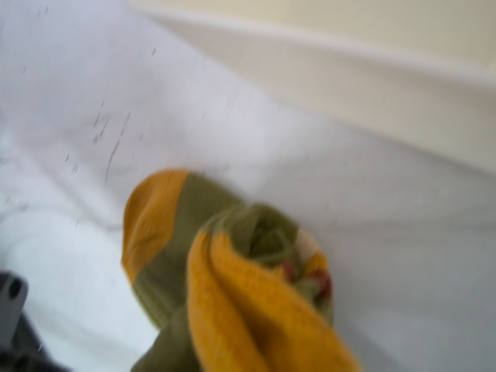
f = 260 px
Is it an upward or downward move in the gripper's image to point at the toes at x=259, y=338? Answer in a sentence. Aiming the end effector at the toes at x=259, y=338 requires, in the camera image, a move up.
